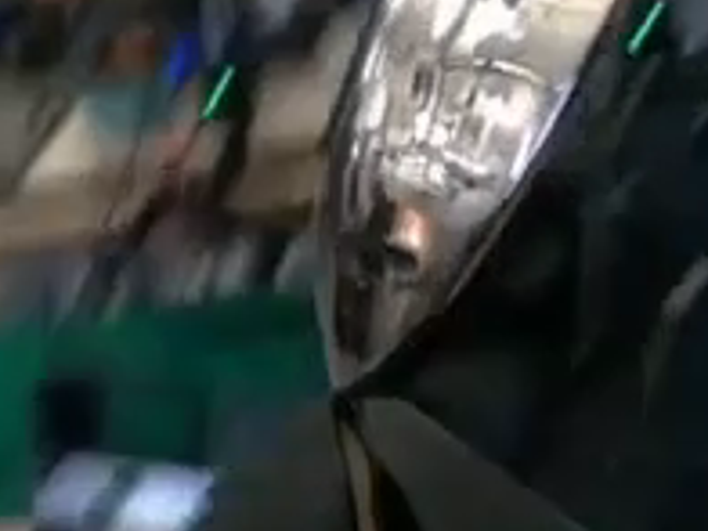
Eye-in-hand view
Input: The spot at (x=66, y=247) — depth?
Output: around 158 centimetres
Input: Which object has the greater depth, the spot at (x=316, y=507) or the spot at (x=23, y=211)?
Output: the spot at (x=23, y=211)
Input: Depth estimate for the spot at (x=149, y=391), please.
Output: around 151 centimetres
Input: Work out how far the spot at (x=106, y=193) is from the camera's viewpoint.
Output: around 170 centimetres
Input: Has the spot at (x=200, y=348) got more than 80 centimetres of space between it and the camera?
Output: yes
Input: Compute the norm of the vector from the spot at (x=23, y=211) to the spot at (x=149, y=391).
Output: around 36 centimetres
